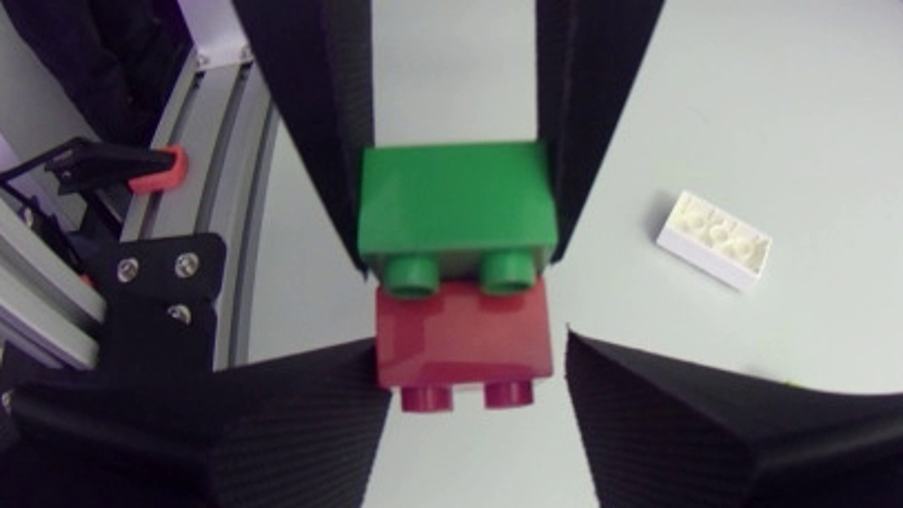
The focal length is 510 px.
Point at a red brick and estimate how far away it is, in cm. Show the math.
Pixel: (462, 349)
Endpoints: (375, 349), (550, 339)
Size in the image = √((550 - 375)² + (349 - 339)²) = 175 px
True size ≈ 3.1 cm
Depth = focal length · true size / size in the image = 510 · 3.1 / 175 = 9.0 cm
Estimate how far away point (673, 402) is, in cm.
7.2
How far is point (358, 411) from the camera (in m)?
0.098
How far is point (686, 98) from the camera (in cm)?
36.9
